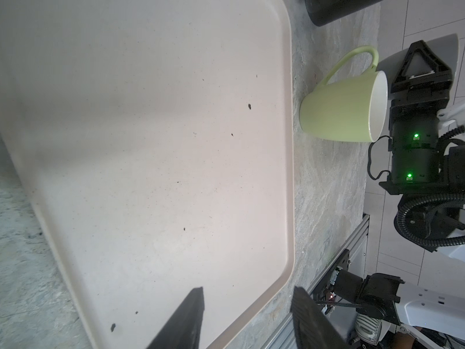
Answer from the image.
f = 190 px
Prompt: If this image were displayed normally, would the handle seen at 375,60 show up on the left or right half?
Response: right

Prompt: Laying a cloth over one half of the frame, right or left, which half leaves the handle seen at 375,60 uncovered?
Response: left

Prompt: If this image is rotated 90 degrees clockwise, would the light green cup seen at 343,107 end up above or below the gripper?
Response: below

